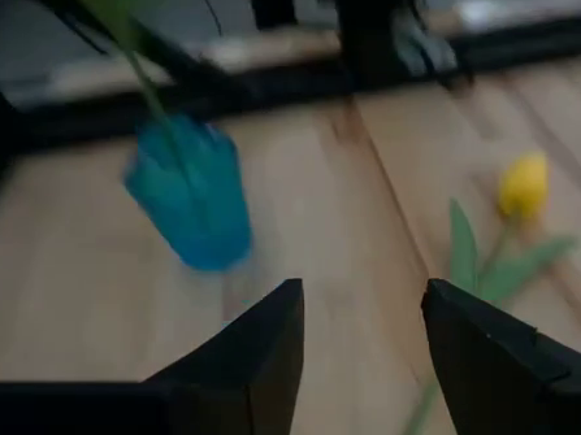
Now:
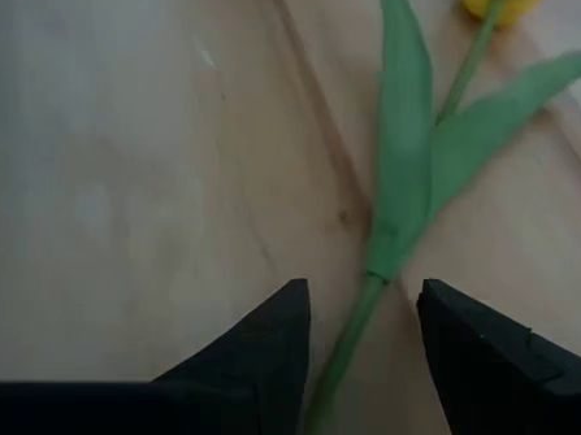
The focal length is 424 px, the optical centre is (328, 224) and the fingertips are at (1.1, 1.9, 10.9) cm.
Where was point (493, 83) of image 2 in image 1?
[519, 252]
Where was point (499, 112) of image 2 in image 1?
[517, 268]
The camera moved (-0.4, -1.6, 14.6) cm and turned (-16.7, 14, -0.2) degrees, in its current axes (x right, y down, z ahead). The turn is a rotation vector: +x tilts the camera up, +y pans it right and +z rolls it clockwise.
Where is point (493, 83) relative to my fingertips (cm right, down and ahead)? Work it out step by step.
Match in image 1: (519, 252)
Lens distortion: small
With the camera's turn undone = (519, 252) rotated by (16.7, -14, 0.2) degrees = (407, 129)
Disparity in x = 407 - 493 = -86 px
Pixels from centre = 407 - 328 = 79 px
Depth = (focal length · move right - pixels from centre · move ahead) / disparity = (424 · (-0.4) - 79 · 14.6) / (-86) = (-169.6 - 1153.4) / (-86) = -1323 / (-86) = 15.4 cm
Right of the camera = (x - centre x) · depth / focal length = (493 - 328) · 15.4 / 424 = 6.0 cm
Down from the camera = (y - centre y) · depth / focal length = (83 - 224) · 15.4 / 424 = -5.1 cm
Offset = (right, down, depth) - fingertips = (6.0, -5.1, 15.4) - (1.1, 1.9, 10.9) = (4.9, -7.0, 4.5) cm
Between the fingers? no
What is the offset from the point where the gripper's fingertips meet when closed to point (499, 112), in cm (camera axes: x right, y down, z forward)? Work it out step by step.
Match in image 1: (517, 268)
Lens distortion: small
With the camera's turn undone = (517, 268) rotated by (16.7, -14, 0.2) degrees = (404, 144)
Disparity in x = 404 - 499 = -95 px
Pixels from centre = 404 - 328 = 76 px
Depth = (focal length · move right - pixels from centre · move ahead) / disparity = (424 · (-0.4) - 76 · 14.6) / (-95) = (-169.6 - 1109.6) / (-95) = -1279.2 / (-95) = 13.5 cm
Right of the camera = (x - centre x) · depth / focal length = (499 - 328) · 13.5 / 424 = 5.4 cm
Down from the camera = (y - centre y) · depth / focal length = (112 - 224) · 13.5 / 424 = -3.6 cm
Offset = (right, down, depth) - fingertips = (5.4, -3.6, 13.5) - (1.1, 1.9, 10.9) = (4.3, -5.5, 2.6) cm
Between the fingers? no
